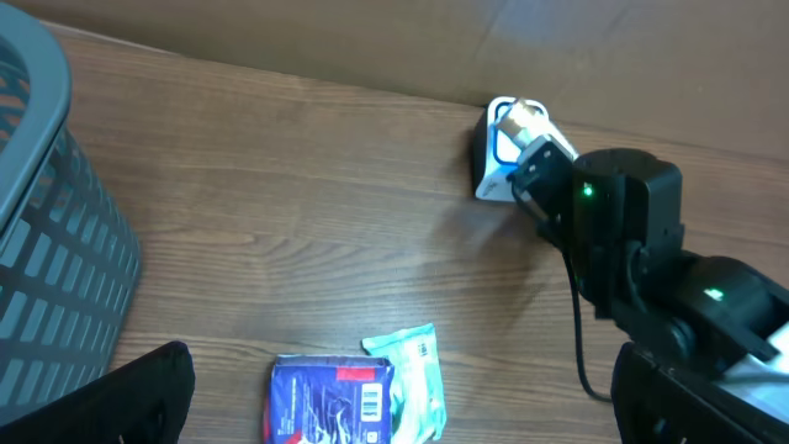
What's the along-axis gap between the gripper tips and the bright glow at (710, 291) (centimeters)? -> 14.5 centimetres
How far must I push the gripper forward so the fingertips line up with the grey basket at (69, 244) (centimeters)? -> 17.7 centimetres
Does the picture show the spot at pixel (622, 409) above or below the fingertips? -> below
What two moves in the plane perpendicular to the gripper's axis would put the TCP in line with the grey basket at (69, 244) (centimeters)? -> left: 23.5 centimetres, down: 6.7 centimetres
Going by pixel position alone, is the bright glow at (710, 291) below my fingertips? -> no
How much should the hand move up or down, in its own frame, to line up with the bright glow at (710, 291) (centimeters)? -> down: 8.4 centimetres
